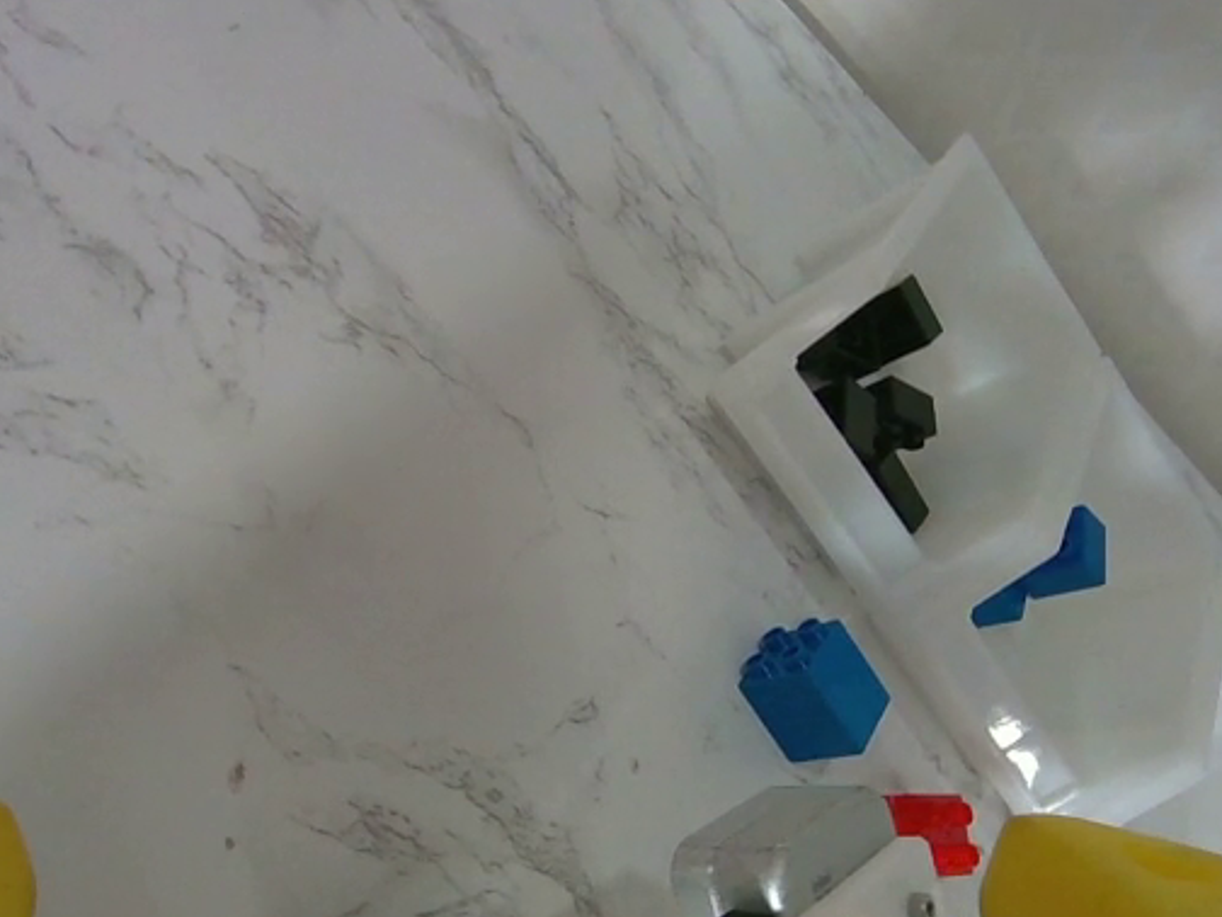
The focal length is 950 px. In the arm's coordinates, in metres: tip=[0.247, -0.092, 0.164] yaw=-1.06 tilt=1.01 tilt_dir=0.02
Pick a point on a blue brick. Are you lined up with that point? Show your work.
Blue brick: pixel (1075, 576)
Where the gripper would land if lowered straight down: (95, 862)
Offset right in the picture ≈ 0.368 m
Offset up in the picture ≈ 0.124 m
Picture right, in the arm's axes = (cos(yaw), sin(yaw)) = (cos(-1.06), sin(-1.06)) = (0.489, -0.872)
Picture up, in the arm's axes = (-sin(yaw), cos(yaw)) = (0.872, 0.489)
Move = offset right * picture right + offset up * picture up = 0.368 * (0.489, -0.872) + 0.124 * (0.872, 0.489) = (0.288, -0.260) m
Goal = tip + move = (0.247, -0.092) + (0.288, -0.260) = (0.535, -0.352) m
Distance to move = sqrt(0.288^2 + (-0.260)^2) = 0.388 m
Lined up (within 0.02 m)? 0.388 >= 0.02, so no
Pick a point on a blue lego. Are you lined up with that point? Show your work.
Blue lego: pixel (813, 685)
Where the gripper would land if lowered straight down: (95, 862)
Offset right in the picture ≈ 0.222 m
Offset up in the picture ≈ 0.063 m
Picture right, in the arm's axes = (cos(yaw), sin(yaw)) = (cos(-1.06), sin(-1.06)) = (0.489, -0.872)
Picture up, in the arm's axes = (-sin(yaw), cos(yaw)) = (0.872, 0.489)
Move = offset right * picture right + offset up * picture up = 0.222 * (0.489, -0.872) + 0.063 * (0.872, 0.489) = (0.163, -0.163) m
Goal = tip + move = (0.247, -0.092) + (0.163, -0.163) = (0.410, -0.255) m
Distance to move = sqrt(0.163^2 + (-0.163)^2) = 0.231 m
Lined up (within 0.02 m)? 0.231 >= 0.02, so no
